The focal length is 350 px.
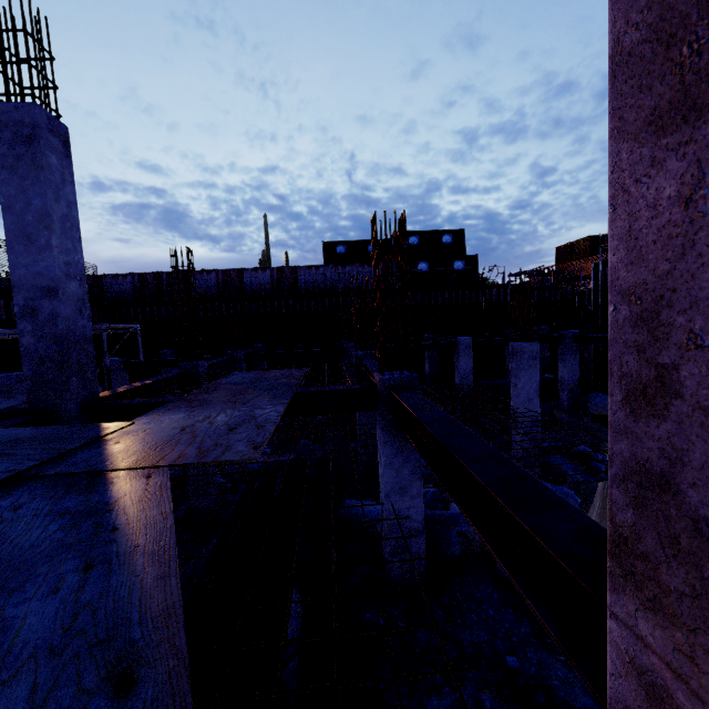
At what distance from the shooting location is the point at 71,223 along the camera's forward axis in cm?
525

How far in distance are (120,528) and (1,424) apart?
13.2 ft

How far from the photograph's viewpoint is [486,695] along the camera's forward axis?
13.5 ft

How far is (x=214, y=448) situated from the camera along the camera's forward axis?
2842 millimetres

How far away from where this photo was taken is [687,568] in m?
0.75

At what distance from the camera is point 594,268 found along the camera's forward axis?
1738 cm

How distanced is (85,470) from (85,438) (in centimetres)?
84

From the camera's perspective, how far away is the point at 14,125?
15.5 ft

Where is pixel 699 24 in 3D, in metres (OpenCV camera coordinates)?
(0.64, -0.61, 0.66)

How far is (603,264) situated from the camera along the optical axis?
55.3 ft

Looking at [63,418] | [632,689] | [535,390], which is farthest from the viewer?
[535,390]

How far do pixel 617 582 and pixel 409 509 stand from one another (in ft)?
16.3

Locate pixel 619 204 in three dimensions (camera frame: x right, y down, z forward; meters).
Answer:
(0.64, -0.36, 0.86)

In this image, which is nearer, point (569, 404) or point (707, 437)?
point (707, 437)

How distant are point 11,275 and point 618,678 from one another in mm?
6949

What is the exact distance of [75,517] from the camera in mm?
1885

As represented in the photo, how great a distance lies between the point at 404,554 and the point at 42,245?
6919 mm

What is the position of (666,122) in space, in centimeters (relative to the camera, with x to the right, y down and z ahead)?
(64, -48, 73)

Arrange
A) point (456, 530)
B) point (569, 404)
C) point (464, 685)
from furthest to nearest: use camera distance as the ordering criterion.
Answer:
1. point (569, 404)
2. point (456, 530)
3. point (464, 685)

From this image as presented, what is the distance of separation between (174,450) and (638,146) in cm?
317

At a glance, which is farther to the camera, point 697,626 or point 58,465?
point 58,465

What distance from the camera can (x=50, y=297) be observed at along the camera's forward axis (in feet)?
16.1
